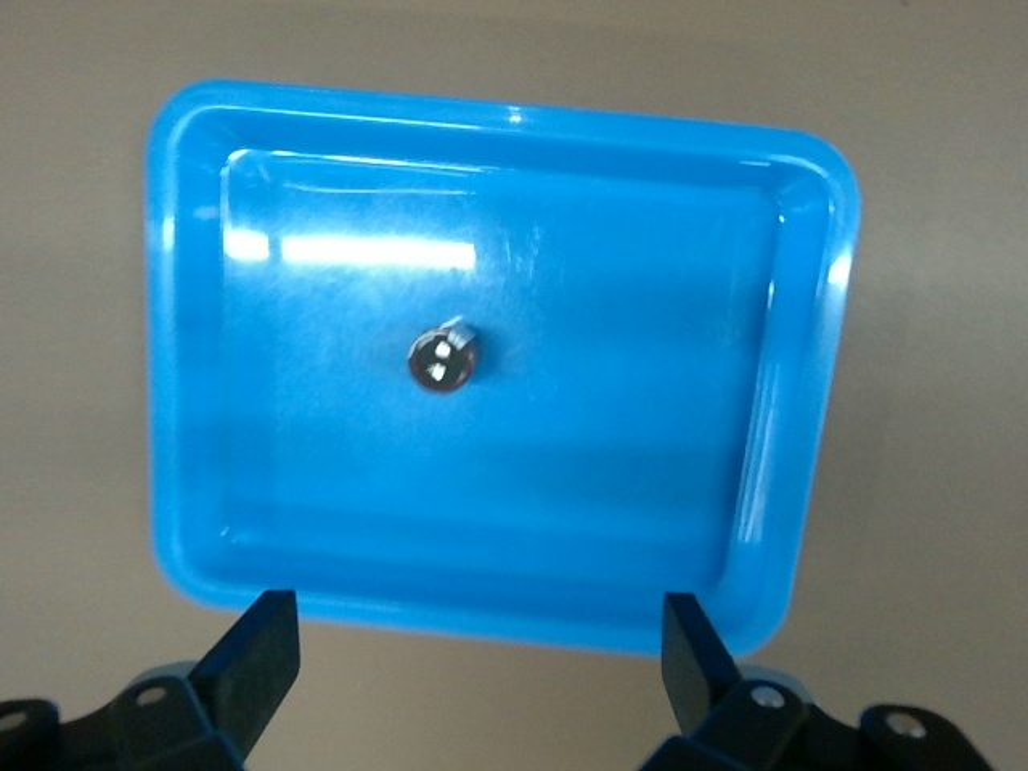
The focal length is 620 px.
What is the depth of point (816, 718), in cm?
10.3
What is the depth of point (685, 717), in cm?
13.0
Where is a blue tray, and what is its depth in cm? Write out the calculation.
Pixel: (183, 322)
Endpoints: (150, 340), (827, 402)
Span in the image = √((827 − 150)² + (402 − 340)²) = 680 px
Real span ≈ 33.3 cm
Distance = focal length × real span ÷ span in the image = 620 × 33.3 ÷ 680 = 30.4 cm
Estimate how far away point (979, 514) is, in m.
0.338
